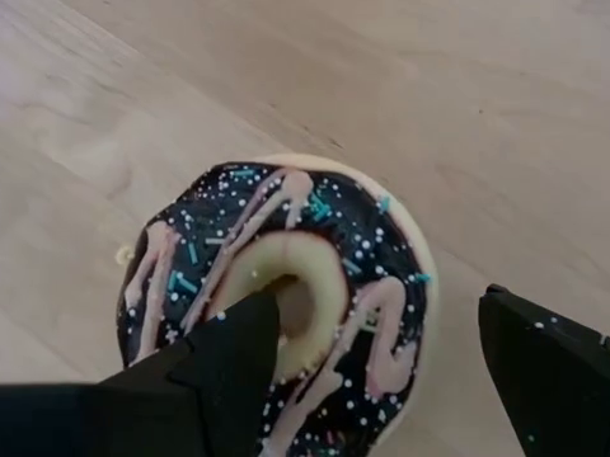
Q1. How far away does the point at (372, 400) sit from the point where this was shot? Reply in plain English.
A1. The estimated depth of the point at (372, 400) from the camera is 0.09 m.

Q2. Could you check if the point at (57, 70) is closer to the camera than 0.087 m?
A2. No.

